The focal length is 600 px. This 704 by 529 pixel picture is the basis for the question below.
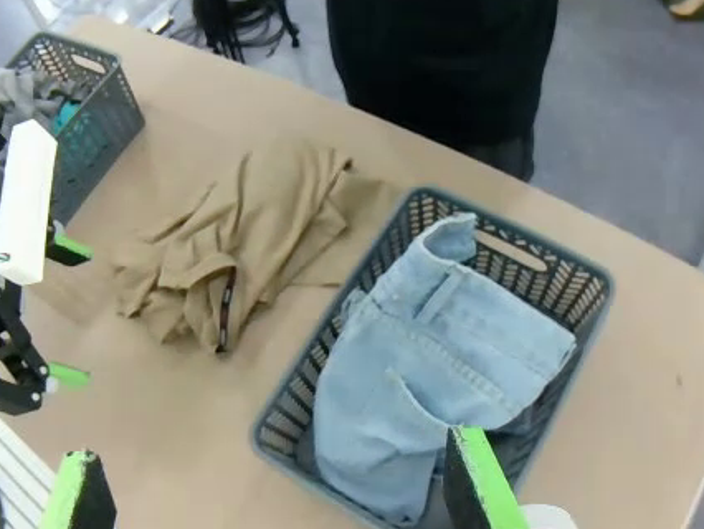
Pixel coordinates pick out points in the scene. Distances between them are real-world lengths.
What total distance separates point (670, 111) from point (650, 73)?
0.598 feet

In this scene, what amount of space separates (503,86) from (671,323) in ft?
1.114

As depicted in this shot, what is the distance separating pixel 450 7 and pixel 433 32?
0.043 metres

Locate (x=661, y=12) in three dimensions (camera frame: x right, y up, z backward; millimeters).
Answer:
(1142, 974, -1917)

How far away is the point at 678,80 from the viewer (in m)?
1.753

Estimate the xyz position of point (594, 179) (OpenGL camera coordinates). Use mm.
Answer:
(705, 258, -1652)

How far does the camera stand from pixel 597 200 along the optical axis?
1.612 metres

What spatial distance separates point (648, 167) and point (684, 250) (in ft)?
0.993

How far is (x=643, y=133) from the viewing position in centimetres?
168.9

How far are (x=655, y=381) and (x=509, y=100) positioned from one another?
0.379 metres

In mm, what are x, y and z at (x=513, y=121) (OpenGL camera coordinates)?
(207, 189, -750)

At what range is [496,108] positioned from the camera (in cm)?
71.6

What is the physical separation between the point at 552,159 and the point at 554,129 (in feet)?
0.407

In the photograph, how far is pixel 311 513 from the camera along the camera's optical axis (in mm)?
577

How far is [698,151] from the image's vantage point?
1.605 metres

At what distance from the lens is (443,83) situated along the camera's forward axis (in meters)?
0.687

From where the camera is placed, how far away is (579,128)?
1.762m

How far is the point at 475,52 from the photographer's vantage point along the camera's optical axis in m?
0.639
